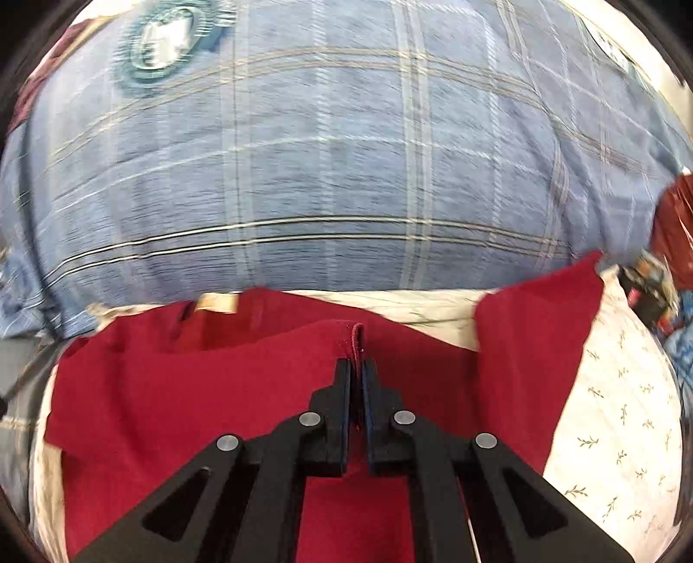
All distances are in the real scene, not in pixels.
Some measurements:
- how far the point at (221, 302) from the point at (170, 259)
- Around 75 millimeters.
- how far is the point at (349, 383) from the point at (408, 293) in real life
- Around 181 millimeters.
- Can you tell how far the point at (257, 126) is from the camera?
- Around 184 millimeters.
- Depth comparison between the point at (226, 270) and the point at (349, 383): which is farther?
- The point at (226, 270).
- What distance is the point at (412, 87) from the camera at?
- Around 175 millimeters.
